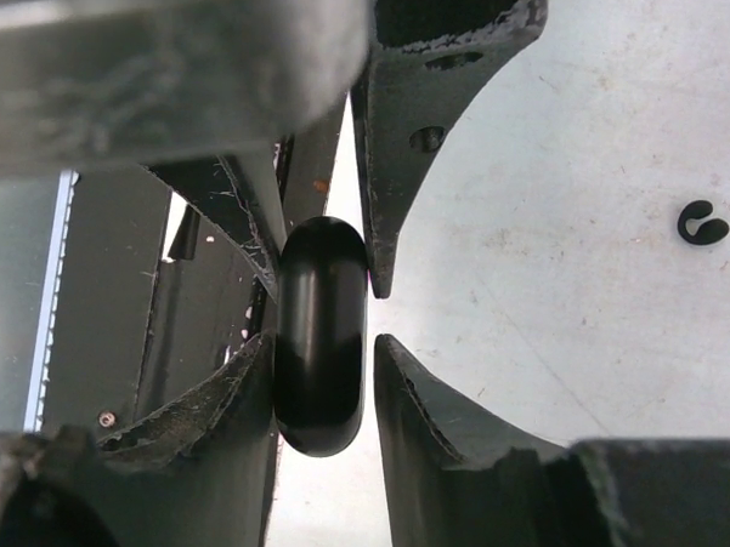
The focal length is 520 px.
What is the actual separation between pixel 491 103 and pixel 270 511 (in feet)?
0.936

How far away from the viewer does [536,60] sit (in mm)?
317

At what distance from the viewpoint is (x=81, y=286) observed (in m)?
0.306

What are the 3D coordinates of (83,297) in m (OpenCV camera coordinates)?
(-0.173, 0.015, 0.307)

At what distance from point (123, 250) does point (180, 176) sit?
229 mm

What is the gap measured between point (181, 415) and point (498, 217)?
0.268m

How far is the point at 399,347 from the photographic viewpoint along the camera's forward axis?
124mm

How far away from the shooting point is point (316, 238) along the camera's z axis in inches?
5.61

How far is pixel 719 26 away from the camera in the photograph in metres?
0.321

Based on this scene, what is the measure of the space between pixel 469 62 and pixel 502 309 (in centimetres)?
26.6

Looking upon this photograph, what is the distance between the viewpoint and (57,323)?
307 mm

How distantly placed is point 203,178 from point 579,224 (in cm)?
27.2

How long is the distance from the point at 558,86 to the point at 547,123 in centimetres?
2.2

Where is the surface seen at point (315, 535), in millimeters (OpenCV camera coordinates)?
(-32, 167, 329)

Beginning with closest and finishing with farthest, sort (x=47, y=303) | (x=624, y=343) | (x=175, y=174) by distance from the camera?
(x=175, y=174), (x=47, y=303), (x=624, y=343)

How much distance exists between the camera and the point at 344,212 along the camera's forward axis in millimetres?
317

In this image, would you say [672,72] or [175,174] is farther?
[672,72]

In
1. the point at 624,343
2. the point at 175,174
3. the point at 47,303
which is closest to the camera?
the point at 175,174

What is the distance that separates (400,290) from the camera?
32.1 centimetres

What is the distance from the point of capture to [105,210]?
30.4 cm

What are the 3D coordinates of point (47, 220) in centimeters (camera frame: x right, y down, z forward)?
(-19.3, -3.3, 30.3)

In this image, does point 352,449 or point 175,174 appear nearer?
point 175,174
